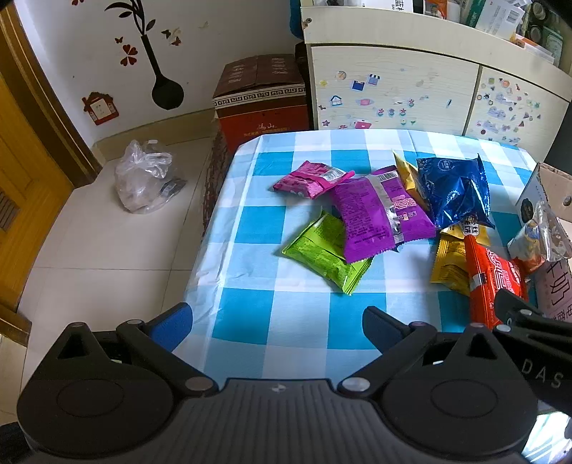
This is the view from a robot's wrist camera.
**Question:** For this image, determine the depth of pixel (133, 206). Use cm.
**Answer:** About 73.8 cm

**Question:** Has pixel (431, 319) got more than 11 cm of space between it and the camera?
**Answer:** Yes

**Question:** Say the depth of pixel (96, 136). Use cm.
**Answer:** About 90.0 cm

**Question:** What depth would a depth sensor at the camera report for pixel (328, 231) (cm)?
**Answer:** About 26.9 cm

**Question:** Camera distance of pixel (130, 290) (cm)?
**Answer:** About 61.4 cm

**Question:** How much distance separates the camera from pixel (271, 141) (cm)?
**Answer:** About 39.6 cm

